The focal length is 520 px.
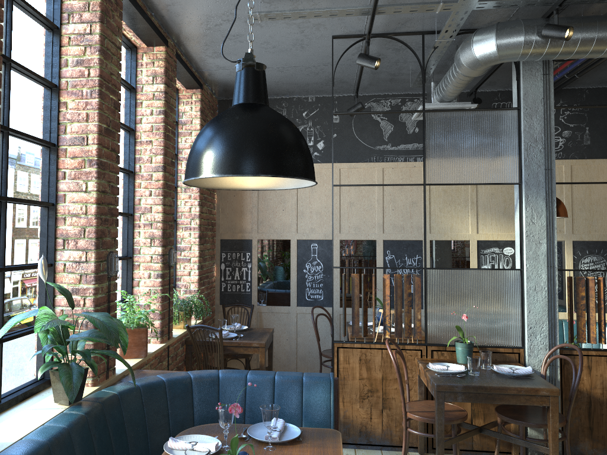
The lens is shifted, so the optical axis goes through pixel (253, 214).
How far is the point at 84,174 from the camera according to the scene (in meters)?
2.97

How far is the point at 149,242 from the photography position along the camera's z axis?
4165 mm

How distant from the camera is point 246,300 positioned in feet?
19.9

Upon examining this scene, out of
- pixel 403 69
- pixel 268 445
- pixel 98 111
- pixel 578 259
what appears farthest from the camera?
pixel 578 259

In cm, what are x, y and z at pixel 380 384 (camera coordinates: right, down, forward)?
(100, 135, 411)

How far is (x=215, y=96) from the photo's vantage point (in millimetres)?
6100

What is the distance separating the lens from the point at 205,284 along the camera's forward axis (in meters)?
5.60

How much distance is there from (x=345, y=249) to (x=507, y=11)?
9.64 ft

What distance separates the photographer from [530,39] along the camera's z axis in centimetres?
349

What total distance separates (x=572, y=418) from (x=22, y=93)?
14.3ft

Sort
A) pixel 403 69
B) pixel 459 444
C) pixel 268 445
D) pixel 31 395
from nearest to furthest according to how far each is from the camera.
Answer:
pixel 268 445 → pixel 31 395 → pixel 459 444 → pixel 403 69

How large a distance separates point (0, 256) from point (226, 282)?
3.73 meters

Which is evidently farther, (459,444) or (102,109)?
(459,444)

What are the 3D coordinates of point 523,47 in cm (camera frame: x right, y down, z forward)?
(181, -112, 351)

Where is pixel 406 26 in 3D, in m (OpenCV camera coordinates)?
(1.20, -1.47, 4.11)

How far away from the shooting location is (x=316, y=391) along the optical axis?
3091 millimetres

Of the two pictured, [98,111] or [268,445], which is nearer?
[268,445]

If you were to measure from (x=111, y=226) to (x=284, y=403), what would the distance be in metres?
1.48

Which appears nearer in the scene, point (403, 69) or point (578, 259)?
point (403, 69)

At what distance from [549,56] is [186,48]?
9.28 feet

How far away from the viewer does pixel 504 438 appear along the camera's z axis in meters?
3.50

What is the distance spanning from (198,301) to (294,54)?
7.97 feet

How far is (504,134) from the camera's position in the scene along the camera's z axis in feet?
13.5
